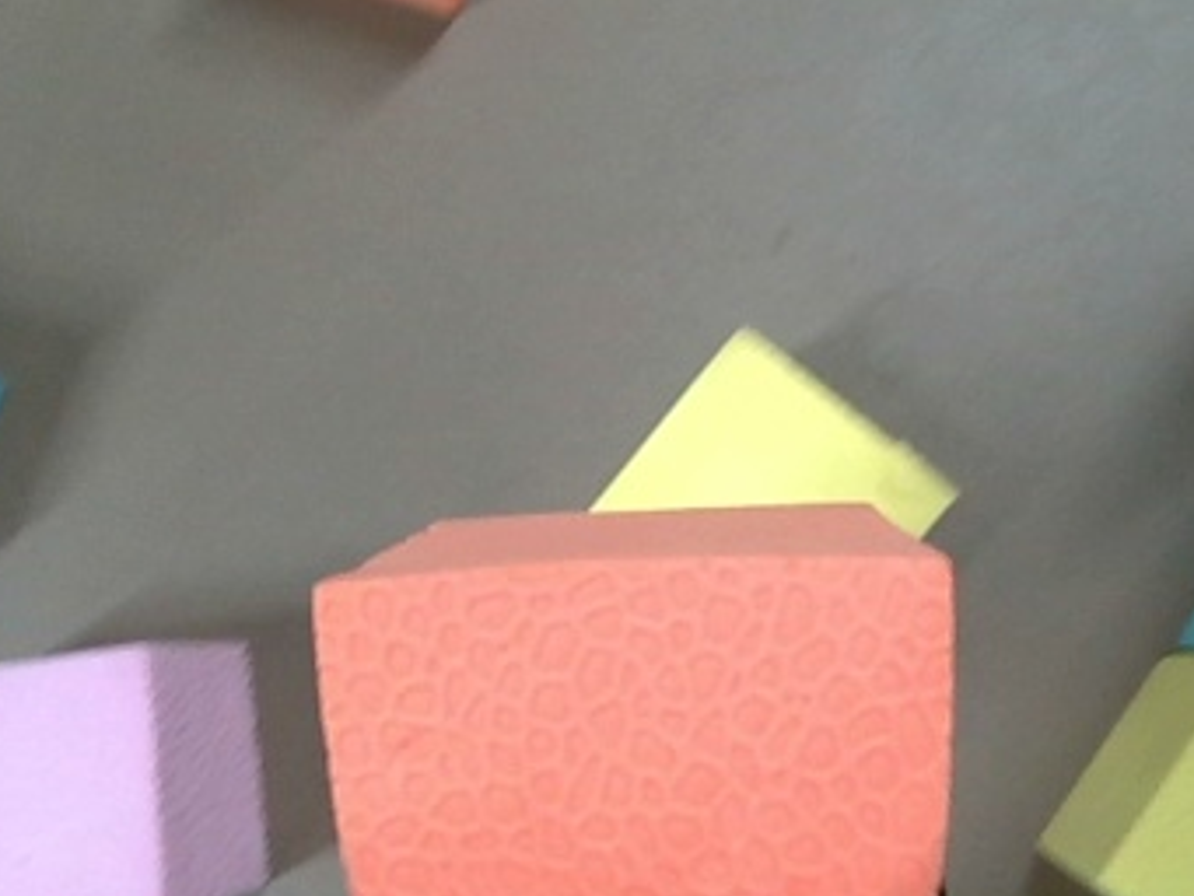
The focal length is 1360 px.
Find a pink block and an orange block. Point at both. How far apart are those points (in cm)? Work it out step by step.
Pink block: at (57, 799), depth ≈ 28.1 cm
Orange block: at (642, 747), depth ≈ 12.5 cm
Gap in the image plane ≈ 14.1 cm
Depth gap = 28.1 - 12.5 = 15.6 cm
Distance = sqrt(gap in the image plane^2 + depth gap^2) = sqrt(14.1^2 + 15.6^2) = 21.0 cm
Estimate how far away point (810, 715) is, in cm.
12.5
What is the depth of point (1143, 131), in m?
0.367
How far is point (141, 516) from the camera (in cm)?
35.0
